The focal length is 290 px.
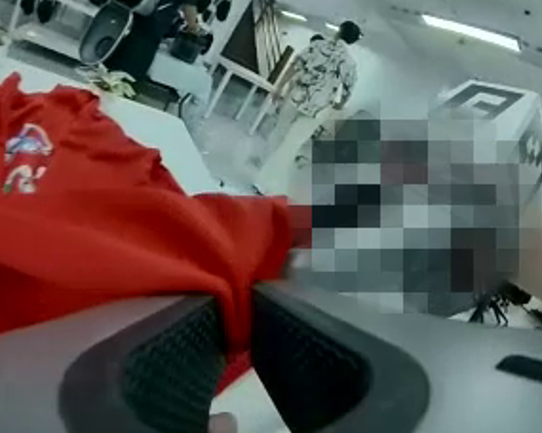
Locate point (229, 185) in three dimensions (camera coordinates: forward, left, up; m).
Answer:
(2.443, 0.358, 0.262)

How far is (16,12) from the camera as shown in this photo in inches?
61.57

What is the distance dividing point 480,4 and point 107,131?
3956 millimetres

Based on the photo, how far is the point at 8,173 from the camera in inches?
8.31

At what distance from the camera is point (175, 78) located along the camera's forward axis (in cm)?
200.4

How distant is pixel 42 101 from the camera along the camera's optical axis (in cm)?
30.9

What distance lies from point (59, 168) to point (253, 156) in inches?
122.67

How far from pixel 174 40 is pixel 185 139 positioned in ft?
6.655

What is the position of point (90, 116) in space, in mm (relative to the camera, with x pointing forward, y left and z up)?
(361, 272, 139)

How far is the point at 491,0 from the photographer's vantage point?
2117 millimetres

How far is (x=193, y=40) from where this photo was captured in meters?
2.039

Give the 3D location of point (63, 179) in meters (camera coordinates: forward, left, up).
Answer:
(0.262, 0.221, 0.030)

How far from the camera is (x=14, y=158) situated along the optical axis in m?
0.225

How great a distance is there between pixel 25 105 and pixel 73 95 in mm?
94

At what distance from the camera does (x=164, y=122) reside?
1.882ft

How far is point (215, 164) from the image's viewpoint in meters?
2.601
